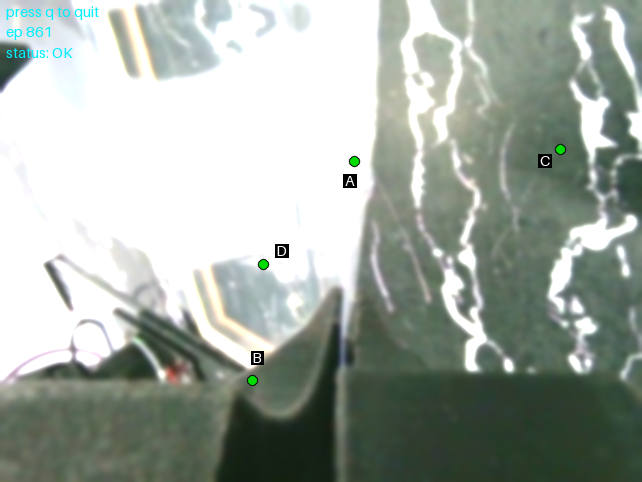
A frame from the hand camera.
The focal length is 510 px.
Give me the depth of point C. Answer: Estimated at 15.9 cm.
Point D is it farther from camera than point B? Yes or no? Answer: Yes
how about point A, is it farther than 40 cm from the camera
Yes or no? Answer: No
